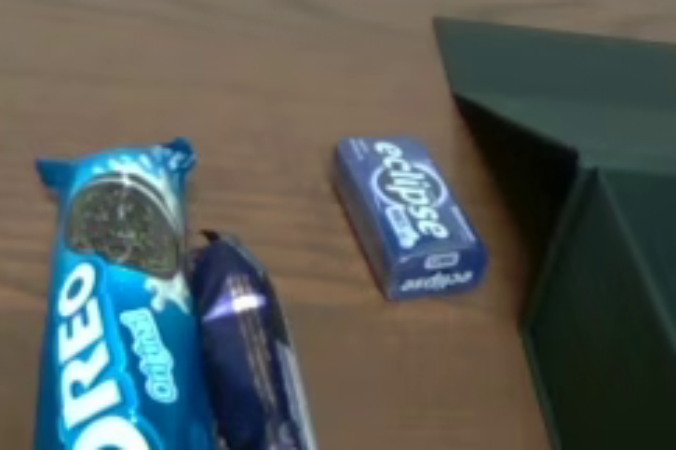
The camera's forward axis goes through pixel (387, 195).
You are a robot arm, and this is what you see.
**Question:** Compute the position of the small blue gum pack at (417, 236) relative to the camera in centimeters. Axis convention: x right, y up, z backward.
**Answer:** (1.0, -1.6, -34.0)

